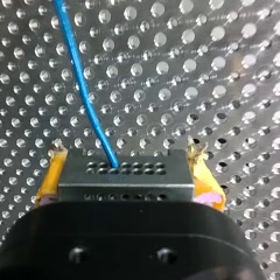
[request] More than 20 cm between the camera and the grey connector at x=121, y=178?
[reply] No
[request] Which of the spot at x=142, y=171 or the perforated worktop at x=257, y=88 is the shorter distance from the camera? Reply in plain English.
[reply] Should be the spot at x=142, y=171.
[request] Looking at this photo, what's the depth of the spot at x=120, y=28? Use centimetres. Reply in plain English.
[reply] Estimated at 26.3 cm.
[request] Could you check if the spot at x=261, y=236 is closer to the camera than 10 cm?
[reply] No
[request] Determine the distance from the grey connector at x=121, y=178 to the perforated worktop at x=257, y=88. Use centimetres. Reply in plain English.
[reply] Just about 17.2 cm.
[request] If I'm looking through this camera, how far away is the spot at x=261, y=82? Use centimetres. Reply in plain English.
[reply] 24.8 cm, roughly.
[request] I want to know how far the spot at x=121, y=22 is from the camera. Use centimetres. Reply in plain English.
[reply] I'd say 26.2 cm.
